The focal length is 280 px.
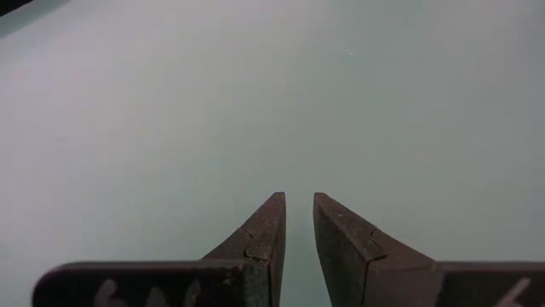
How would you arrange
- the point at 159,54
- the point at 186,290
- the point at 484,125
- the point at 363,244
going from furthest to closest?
the point at 159,54 → the point at 484,125 → the point at 363,244 → the point at 186,290

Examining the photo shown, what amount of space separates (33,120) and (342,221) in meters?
0.174

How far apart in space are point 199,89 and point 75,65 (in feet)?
0.277

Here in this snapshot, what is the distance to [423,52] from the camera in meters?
0.169

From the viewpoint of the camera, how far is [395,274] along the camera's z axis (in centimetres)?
4.7

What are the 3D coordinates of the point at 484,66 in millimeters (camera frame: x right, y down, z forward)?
(125, -53, 162)

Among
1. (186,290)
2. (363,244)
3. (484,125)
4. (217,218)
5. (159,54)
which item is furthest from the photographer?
(159,54)

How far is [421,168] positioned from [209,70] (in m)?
0.129

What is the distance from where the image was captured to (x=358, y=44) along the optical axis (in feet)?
0.569

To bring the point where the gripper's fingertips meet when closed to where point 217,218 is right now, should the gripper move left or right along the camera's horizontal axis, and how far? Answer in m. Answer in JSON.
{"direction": "left", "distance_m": 0.035}

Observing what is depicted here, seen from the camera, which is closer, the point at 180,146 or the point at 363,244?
the point at 363,244

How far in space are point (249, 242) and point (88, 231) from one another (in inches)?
3.56

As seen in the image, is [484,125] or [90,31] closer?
[484,125]

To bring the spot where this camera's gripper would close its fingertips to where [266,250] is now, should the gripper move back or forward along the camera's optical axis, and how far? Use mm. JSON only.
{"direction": "back", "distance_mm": 47}

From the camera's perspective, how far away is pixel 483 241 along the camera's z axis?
116 millimetres

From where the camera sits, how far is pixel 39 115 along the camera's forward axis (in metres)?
0.153

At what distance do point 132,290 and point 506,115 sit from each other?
184 millimetres

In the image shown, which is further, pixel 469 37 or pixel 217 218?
pixel 469 37

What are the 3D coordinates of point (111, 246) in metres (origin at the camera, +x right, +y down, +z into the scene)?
(-0.069, 0.038, 0.115)

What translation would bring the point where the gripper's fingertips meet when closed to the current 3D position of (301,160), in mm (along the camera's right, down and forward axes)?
(2, -17, 23)

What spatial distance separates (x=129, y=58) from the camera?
0.564 feet

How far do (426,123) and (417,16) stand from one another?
8.9 cm

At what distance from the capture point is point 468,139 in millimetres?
139

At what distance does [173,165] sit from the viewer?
132 millimetres

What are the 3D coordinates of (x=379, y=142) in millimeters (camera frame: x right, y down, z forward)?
(53, -7, 139)

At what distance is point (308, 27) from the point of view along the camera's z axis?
18.2 centimetres

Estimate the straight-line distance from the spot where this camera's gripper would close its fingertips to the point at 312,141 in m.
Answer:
0.041
